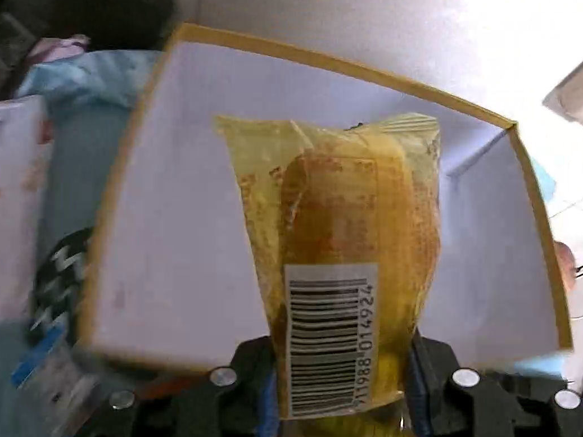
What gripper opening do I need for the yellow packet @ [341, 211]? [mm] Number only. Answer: 51
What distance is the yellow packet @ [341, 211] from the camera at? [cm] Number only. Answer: 8.4
